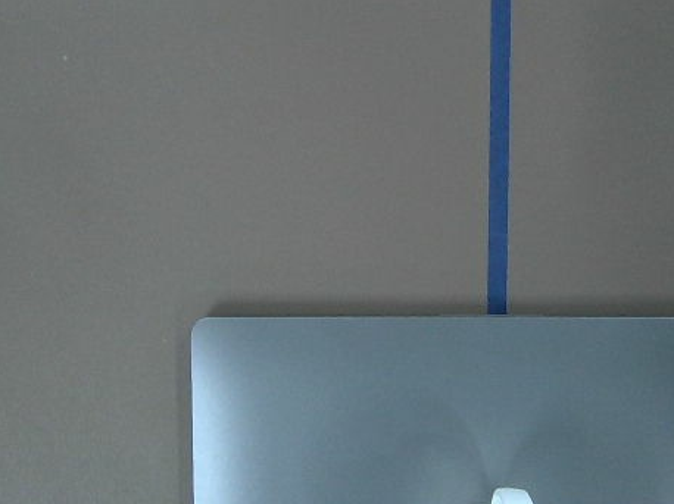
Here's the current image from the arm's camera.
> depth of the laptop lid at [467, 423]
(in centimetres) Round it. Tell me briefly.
Estimated at 35 cm.
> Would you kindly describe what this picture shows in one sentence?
A smooth, silvery-blue panel with a rounded corner lies on a plain grey surface, with a narrow blue strip running up from its top edge and a small pale shape at the bottom of the view.
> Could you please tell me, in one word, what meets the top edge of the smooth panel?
Strip
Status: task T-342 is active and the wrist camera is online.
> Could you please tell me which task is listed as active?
The active task is T-342.
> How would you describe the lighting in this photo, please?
Rather dim and muted
